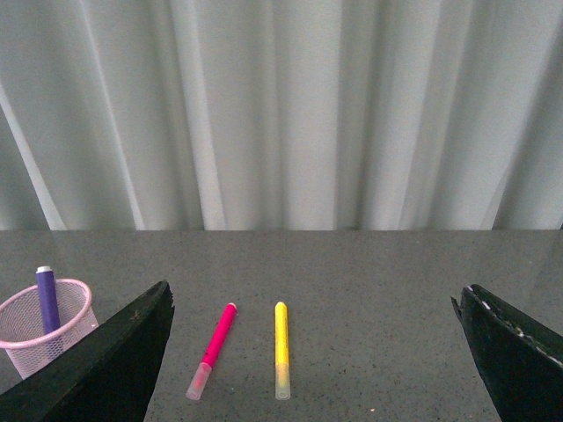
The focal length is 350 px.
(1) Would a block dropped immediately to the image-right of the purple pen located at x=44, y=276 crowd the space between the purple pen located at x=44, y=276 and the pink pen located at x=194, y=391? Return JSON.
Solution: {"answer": "yes"}
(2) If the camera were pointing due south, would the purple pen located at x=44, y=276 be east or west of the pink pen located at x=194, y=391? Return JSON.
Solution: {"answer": "east"}
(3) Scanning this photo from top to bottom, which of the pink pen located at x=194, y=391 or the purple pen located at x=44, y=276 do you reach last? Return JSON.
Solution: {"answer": "the pink pen"}
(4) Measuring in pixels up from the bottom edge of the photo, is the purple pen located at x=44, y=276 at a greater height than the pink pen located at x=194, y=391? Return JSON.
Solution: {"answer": "yes"}
